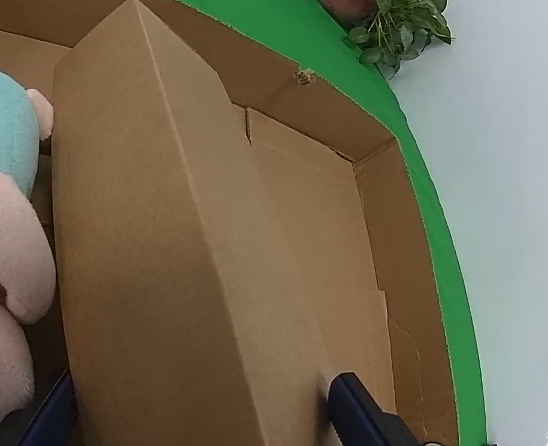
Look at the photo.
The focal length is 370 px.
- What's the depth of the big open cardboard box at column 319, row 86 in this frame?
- 13.8 inches
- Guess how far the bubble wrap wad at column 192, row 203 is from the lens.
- I'd need a view that shows the bubble wrap wad, and this one doesn't.
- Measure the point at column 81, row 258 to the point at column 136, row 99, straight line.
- 2.3 inches
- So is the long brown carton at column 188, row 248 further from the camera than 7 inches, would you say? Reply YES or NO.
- NO
